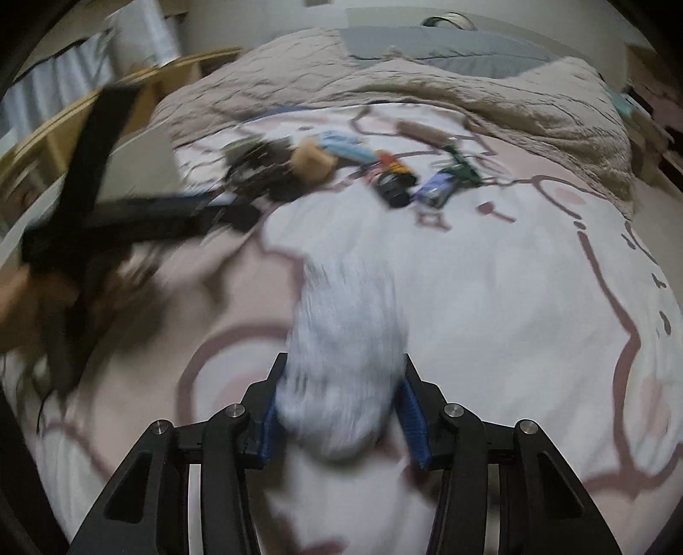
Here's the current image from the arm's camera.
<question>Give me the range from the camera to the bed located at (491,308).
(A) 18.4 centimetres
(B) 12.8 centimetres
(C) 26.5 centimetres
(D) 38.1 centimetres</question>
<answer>B</answer>
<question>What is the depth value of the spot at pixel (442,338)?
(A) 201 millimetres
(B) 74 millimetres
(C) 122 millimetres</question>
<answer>C</answer>
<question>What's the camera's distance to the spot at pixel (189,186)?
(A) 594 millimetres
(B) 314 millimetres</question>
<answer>B</answer>
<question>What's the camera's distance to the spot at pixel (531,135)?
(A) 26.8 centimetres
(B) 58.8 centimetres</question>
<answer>A</answer>
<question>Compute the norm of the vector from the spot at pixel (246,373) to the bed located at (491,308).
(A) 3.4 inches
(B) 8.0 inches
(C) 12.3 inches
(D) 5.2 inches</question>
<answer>D</answer>
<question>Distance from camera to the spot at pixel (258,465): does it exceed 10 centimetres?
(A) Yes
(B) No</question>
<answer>B</answer>
